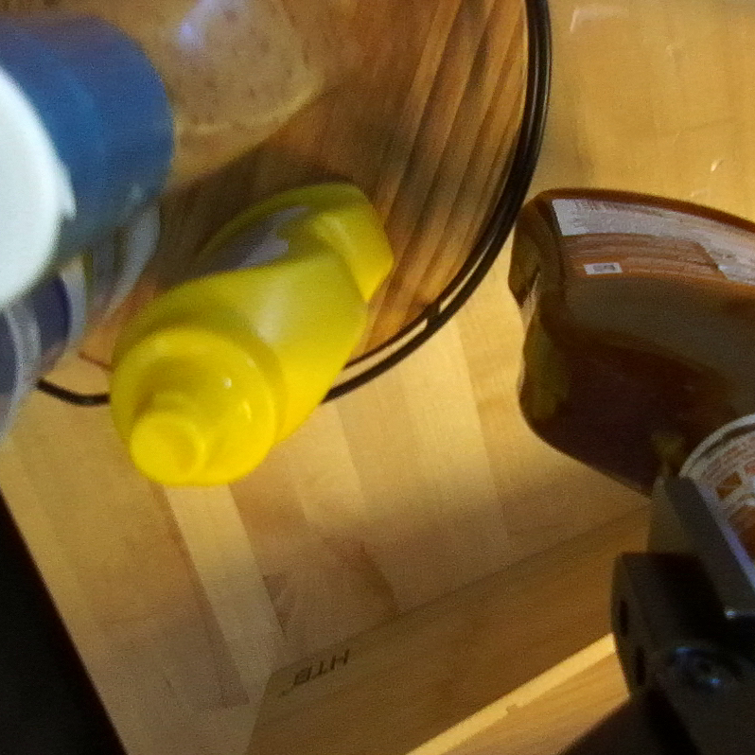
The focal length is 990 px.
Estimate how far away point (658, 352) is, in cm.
18.2
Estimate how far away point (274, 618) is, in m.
0.46
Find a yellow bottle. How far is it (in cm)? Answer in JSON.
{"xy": [235, 349], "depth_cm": 23.2}
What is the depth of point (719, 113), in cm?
35.0
